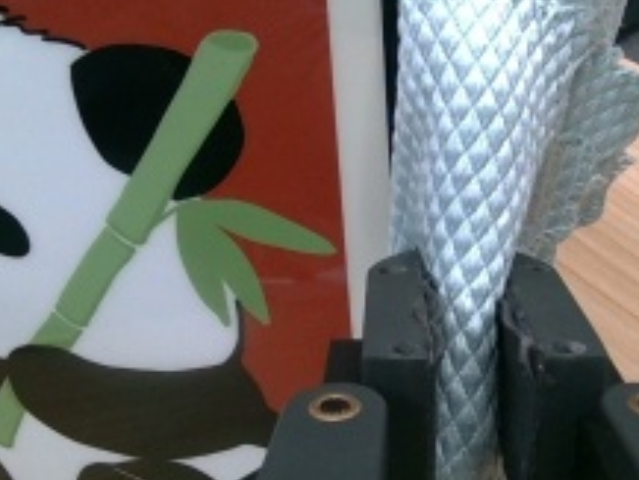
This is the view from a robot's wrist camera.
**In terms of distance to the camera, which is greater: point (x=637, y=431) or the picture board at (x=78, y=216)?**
the picture board at (x=78, y=216)

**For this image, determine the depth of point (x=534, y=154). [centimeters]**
roughly 9.0 centimeters

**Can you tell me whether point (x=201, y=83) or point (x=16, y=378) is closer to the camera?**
point (x=201, y=83)

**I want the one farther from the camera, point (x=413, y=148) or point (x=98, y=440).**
point (x=98, y=440)

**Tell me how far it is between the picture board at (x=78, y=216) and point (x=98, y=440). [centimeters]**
roughly 6.5 centimeters

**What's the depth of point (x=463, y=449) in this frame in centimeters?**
roughly 8.7 centimeters

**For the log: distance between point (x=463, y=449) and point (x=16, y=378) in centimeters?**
roughly 11.8 centimeters

